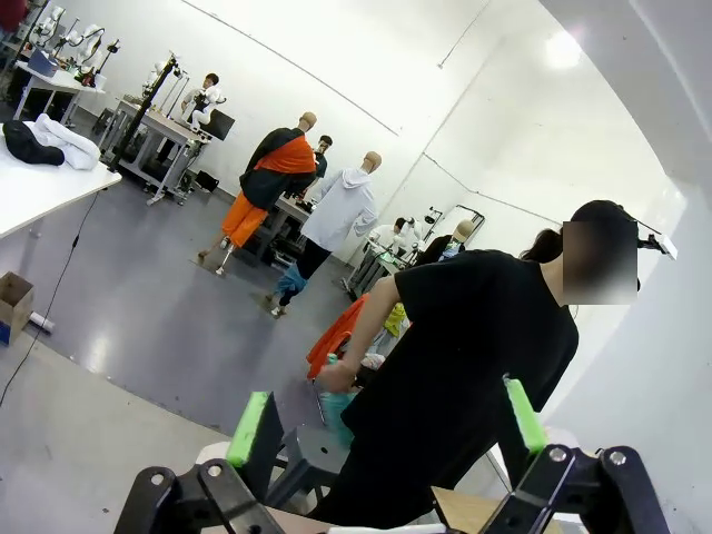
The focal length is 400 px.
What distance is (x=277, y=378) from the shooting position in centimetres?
263.7

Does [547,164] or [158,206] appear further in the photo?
[547,164]

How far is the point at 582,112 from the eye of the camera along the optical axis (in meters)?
3.961

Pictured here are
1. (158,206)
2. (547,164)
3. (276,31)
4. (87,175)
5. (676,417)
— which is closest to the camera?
(87,175)

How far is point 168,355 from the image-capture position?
214.0cm

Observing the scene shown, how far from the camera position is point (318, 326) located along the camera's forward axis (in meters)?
3.829

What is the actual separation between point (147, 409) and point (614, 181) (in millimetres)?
3984

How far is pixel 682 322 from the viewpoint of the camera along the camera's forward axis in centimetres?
199.7

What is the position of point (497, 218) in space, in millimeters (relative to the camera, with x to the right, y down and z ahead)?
(1710, -884, 4917)

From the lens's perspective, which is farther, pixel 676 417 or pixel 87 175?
pixel 676 417

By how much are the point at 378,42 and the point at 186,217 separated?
11.840 ft

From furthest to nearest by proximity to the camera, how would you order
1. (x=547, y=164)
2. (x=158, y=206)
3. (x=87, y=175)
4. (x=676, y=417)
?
(x=547, y=164) > (x=158, y=206) > (x=676, y=417) > (x=87, y=175)

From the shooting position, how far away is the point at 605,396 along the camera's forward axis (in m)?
2.070

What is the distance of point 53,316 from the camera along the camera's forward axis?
1.699 meters

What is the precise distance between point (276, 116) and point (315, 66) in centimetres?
91.3

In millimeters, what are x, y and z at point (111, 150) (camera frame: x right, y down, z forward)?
(-2941, -1591, 3856)

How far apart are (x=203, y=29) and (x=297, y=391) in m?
5.086

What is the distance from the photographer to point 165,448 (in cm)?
153.1

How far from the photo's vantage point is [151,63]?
14.906ft

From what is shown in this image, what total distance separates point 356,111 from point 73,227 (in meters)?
4.163

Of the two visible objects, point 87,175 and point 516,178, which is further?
point 516,178

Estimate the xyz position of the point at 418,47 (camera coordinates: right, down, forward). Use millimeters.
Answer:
(793, -3506, 5124)

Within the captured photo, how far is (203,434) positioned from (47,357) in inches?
33.75
